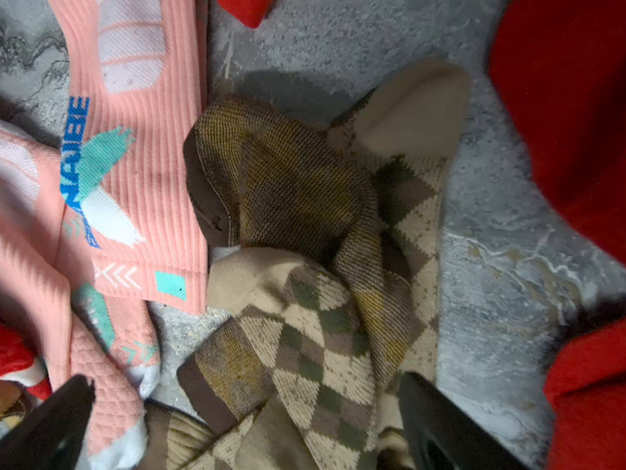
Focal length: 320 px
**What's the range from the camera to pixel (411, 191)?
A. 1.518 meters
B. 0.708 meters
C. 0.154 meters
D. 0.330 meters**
C.

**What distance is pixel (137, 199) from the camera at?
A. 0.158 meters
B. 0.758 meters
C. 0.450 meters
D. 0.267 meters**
A.

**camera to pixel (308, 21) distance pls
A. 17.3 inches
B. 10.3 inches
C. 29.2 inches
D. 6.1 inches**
D.

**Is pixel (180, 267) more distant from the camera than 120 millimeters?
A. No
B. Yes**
B.

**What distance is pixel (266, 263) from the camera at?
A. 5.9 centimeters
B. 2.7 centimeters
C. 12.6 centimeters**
C.

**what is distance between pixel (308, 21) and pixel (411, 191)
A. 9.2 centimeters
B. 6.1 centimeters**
A.

